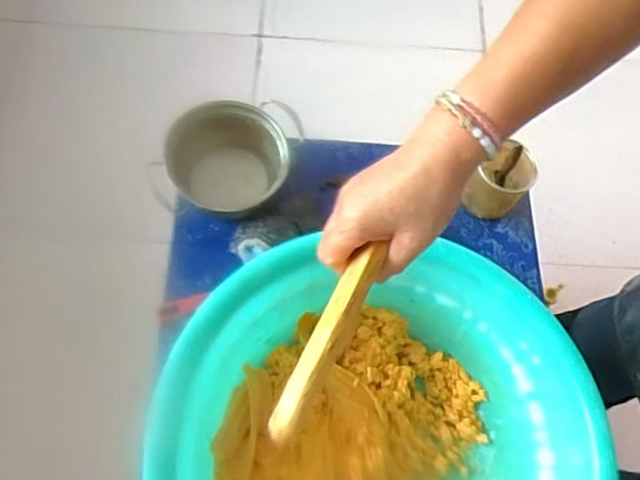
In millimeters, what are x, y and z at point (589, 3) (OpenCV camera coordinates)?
(169, -148, 348)

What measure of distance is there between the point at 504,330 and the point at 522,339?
2.3cm

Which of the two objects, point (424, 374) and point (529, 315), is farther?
point (424, 374)

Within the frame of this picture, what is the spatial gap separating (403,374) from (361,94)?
105.5 centimetres

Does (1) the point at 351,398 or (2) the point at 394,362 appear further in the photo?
(2) the point at 394,362

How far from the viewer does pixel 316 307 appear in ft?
2.173

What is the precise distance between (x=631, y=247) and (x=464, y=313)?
785 millimetres

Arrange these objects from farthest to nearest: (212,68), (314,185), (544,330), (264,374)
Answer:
(212,68) → (314,185) → (264,374) → (544,330)

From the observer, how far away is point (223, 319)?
0.553 m

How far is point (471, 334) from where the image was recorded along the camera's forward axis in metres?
0.655

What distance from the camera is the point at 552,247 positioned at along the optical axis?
48.19 inches

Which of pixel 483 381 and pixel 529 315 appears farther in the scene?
pixel 483 381

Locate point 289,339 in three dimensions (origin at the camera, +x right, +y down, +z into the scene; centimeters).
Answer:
(-3.6, 11.9, 66.8)

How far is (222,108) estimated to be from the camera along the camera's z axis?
0.708 meters

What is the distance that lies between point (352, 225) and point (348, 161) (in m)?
0.426

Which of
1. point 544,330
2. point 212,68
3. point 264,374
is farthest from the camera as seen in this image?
point 212,68

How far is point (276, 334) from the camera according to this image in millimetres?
653

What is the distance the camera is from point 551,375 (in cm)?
56.9

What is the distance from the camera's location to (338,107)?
1.570 metres

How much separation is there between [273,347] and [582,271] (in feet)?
2.792

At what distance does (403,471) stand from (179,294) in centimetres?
34.3

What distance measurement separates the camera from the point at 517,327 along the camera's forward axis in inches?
23.50

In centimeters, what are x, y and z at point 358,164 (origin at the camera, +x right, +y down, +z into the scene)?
(5.5, -10.7, 78.9)
